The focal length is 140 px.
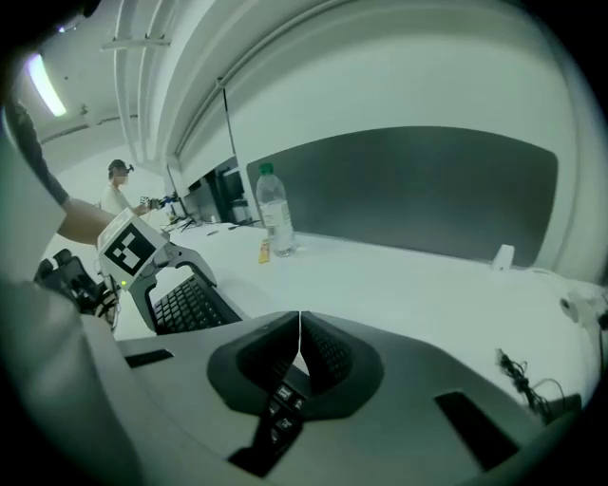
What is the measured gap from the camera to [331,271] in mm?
276

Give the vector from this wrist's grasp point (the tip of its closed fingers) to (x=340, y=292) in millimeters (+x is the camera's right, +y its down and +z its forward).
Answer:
(67, 32, 117)

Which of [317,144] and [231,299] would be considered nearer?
[231,299]

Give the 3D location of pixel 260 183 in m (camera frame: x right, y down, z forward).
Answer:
(-0.093, -0.124, 0.289)

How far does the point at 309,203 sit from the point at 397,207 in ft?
0.708

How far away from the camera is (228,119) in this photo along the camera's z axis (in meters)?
0.773

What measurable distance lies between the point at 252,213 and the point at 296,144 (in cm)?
62.7

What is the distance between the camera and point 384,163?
0.764ft

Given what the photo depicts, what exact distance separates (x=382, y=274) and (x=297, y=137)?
2.200 feet

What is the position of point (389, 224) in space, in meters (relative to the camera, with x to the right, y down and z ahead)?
(0.183, -0.036, 0.283)

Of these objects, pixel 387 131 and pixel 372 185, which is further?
pixel 372 185

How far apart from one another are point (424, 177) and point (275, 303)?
0.344 metres

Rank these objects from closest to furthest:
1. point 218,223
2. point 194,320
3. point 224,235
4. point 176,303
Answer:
point 194,320, point 176,303, point 224,235, point 218,223

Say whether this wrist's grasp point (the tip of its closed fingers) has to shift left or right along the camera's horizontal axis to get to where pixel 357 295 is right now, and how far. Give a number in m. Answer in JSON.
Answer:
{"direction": "right", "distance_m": 0.092}

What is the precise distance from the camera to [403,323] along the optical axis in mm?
151

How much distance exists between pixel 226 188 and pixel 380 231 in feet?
4.236

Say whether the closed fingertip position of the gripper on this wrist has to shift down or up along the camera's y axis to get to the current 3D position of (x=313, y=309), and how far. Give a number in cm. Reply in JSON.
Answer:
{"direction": "down", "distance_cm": 5.1}

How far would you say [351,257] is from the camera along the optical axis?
304mm

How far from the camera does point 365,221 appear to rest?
1.025 feet

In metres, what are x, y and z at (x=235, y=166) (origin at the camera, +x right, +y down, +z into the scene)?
(-0.519, -0.562, 0.948)

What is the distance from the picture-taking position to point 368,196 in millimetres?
282

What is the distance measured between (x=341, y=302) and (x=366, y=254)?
141mm

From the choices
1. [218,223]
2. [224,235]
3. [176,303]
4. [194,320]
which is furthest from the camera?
[218,223]

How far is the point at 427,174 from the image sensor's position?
0.643 ft

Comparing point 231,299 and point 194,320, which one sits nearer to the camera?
point 194,320

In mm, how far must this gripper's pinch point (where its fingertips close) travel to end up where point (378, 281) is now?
183

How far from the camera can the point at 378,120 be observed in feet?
1.248
